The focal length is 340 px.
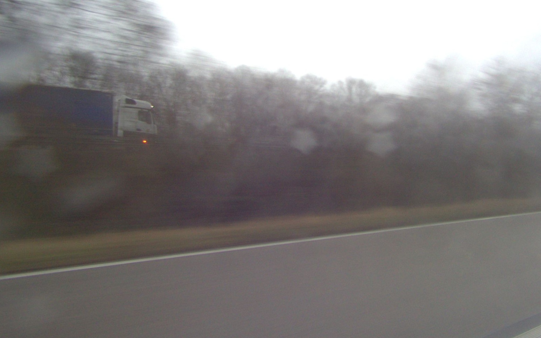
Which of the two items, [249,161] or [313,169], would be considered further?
[313,169]

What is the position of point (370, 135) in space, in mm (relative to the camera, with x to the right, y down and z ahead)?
(4028, -1294, 13696)

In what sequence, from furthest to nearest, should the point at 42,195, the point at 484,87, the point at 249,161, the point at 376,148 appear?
the point at 484,87
the point at 376,148
the point at 249,161
the point at 42,195

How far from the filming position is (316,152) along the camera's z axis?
42.6 feet

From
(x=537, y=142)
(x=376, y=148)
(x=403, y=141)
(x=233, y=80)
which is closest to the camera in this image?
(x=233, y=80)

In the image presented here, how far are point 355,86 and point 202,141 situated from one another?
6.66 metres

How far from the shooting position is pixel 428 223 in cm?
830

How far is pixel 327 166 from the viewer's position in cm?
1259

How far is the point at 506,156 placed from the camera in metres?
18.4

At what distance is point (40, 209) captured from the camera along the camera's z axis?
31.6 feet

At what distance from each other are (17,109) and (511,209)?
572 inches

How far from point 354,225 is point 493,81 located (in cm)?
1601

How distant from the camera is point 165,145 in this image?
1000 centimetres

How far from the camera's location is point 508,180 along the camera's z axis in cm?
1838

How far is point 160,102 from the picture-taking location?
10365 mm

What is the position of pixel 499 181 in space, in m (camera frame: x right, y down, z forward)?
(12.19, 0.65, 18.01)

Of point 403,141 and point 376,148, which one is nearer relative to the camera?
point 376,148

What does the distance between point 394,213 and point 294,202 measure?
3.29 metres

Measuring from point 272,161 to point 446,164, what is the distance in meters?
8.76

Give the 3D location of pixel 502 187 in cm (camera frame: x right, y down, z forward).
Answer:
(1232, 93, 1797)

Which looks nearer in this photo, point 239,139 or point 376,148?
point 239,139

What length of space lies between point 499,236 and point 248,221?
556 cm

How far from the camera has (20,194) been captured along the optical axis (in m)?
8.69
